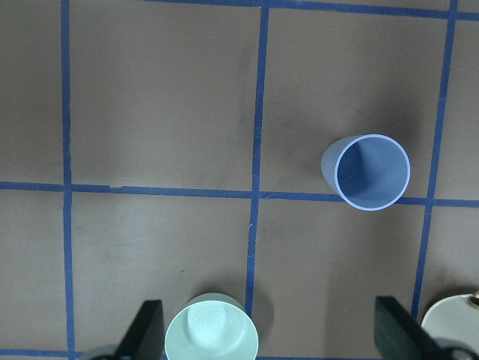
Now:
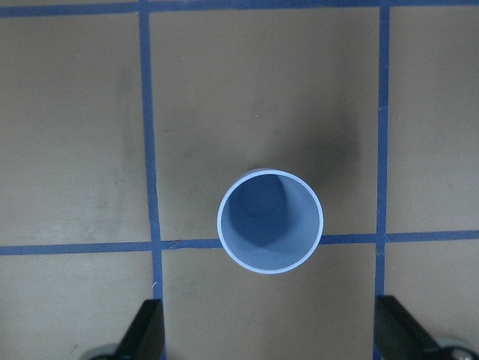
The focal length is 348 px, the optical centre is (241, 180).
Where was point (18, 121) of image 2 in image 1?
[158, 88]
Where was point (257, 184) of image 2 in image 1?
hidden
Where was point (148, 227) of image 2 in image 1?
[250, 179]
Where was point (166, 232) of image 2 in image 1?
[264, 185]
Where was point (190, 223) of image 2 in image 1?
[283, 179]
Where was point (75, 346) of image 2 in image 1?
[183, 270]
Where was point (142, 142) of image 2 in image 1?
[253, 112]
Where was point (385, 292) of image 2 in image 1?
[428, 244]
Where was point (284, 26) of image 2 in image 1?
[373, 29]
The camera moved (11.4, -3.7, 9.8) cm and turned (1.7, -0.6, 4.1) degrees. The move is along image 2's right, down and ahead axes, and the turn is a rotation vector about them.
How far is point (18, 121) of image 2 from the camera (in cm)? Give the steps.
Match in image 1: (158, 88)
Lens distortion: small
With the camera's turn undone = (158, 88) rotated by (-1.7, 0.6, -4.1) degrees = (156, 105)
Parallax in x = 156 - 18 = 138 px
Pixels from centre = 156 - 241 = -85 px
Depth = (focal length × move right - pixels from centre × move ahead) / parallax = (348 × 11.4 - (-85) × 9.8) / 138 = (3967.2 - (-833)) / 138 = 4800.2 / 138 = 34.8 cm
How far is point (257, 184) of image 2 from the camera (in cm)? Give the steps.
Match in image 1: hidden, so can't triangulate
Depth ≈ 35.6 cm
